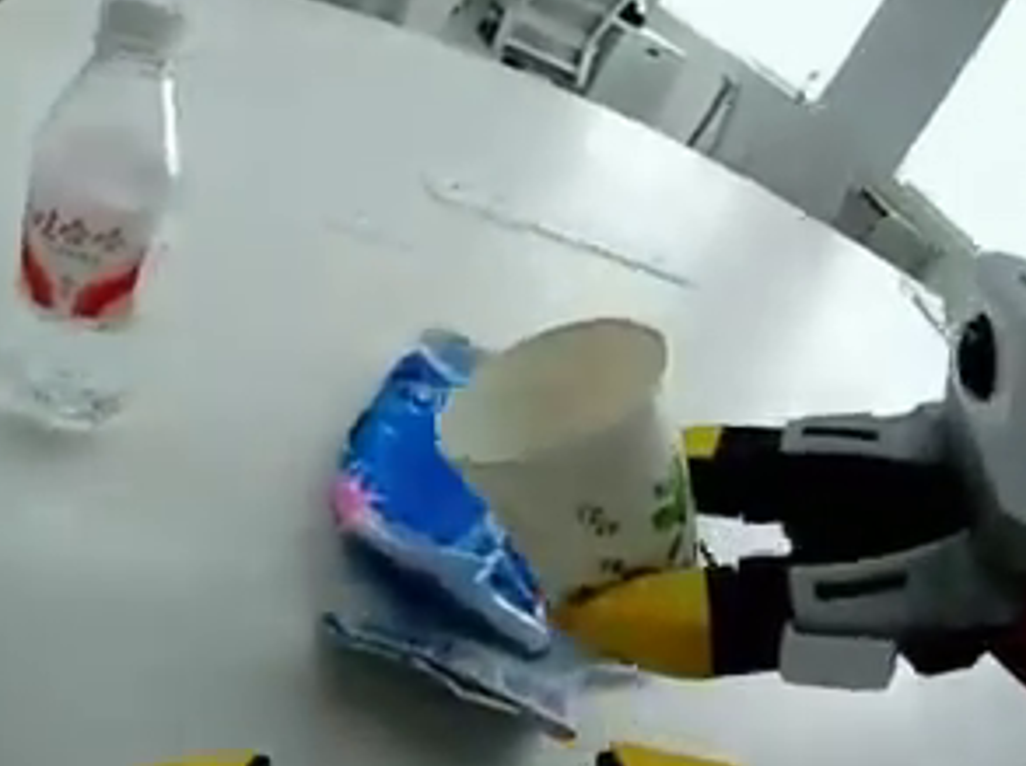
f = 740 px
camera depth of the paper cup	18.2 centimetres
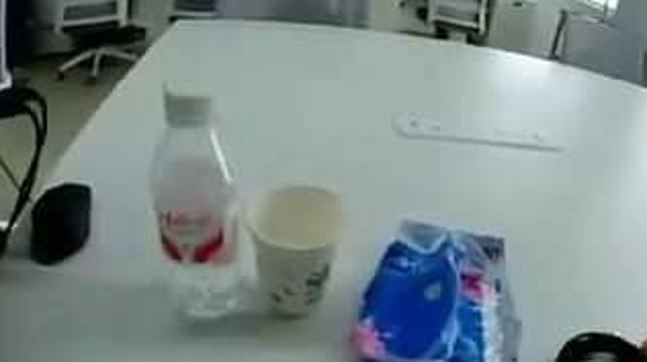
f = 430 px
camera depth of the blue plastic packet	29.9 centimetres
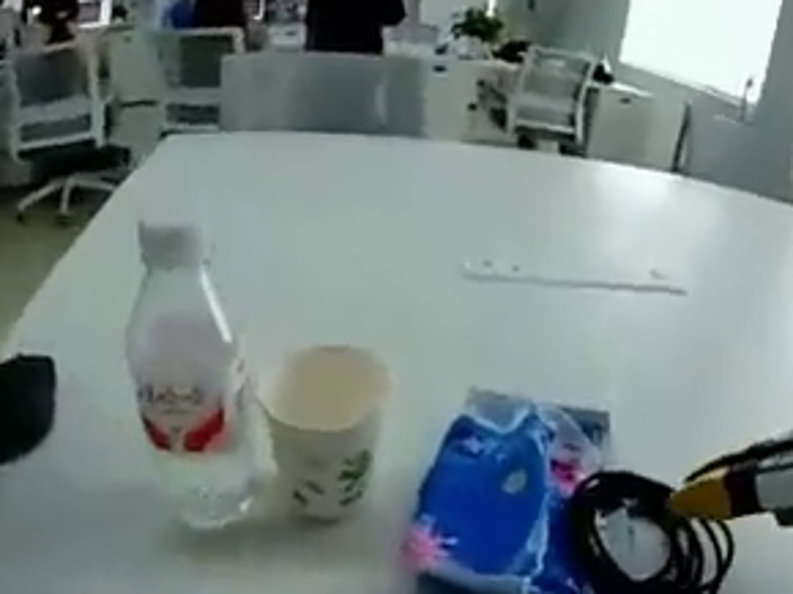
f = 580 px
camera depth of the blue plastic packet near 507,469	33.5 centimetres
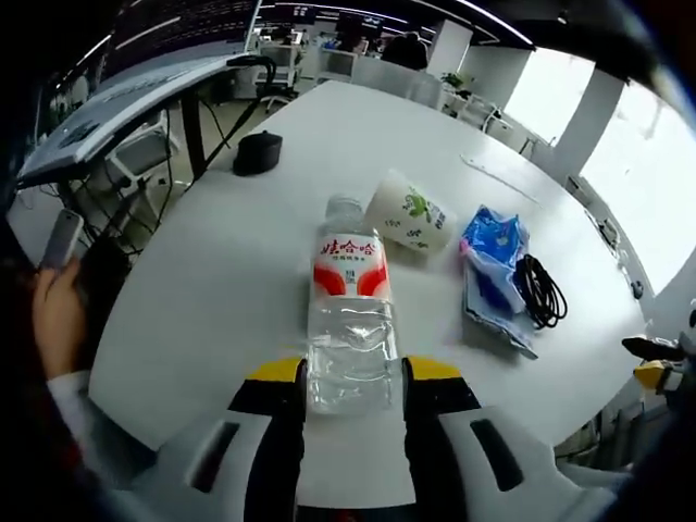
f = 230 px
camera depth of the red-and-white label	14.1 centimetres
